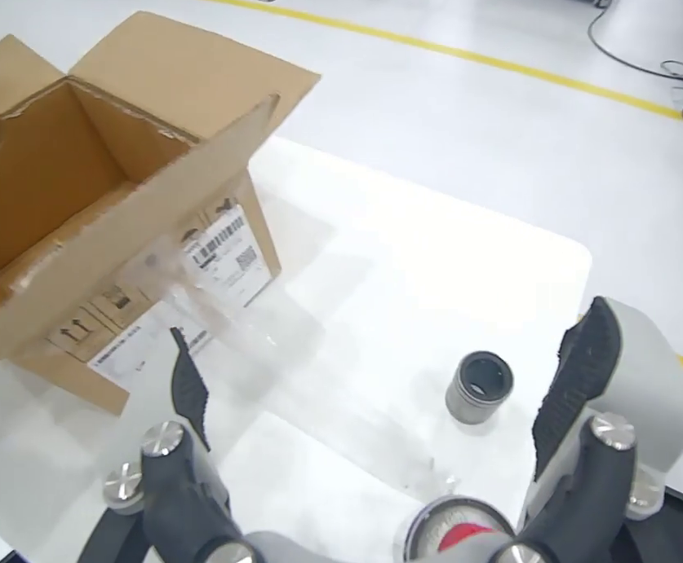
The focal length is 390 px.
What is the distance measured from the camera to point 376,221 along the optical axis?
543 mm

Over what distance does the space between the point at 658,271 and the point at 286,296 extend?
1.384 metres

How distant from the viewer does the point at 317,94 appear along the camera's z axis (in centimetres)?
200.5

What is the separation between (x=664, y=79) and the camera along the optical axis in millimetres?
1960

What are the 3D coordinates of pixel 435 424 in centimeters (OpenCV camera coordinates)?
(9.2, 14.5, 37.4)

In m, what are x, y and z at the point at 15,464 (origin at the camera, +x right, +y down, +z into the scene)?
(-0.325, 0.182, 0.396)

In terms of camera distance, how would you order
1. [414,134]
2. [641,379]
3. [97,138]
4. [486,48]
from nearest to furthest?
[641,379] → [97,138] → [414,134] → [486,48]

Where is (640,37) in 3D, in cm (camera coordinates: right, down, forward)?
(194.8, -163.4, 228.4)

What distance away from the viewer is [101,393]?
0.366 metres

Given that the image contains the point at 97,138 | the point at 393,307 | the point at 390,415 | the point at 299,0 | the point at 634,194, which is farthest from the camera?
the point at 299,0

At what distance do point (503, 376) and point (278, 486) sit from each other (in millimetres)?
233

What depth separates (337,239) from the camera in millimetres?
528

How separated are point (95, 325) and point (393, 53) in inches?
93.91

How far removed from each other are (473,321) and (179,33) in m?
0.474

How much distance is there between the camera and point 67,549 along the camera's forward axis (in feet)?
1.144

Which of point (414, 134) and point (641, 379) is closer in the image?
point (641, 379)

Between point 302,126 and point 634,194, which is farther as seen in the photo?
point 302,126

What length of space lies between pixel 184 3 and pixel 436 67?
189.8 centimetres

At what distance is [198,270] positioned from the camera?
387mm

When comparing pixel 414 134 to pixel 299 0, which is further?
pixel 299 0

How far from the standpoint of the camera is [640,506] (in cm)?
6.1

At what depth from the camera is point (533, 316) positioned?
1.416ft

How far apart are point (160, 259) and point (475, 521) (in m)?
0.307
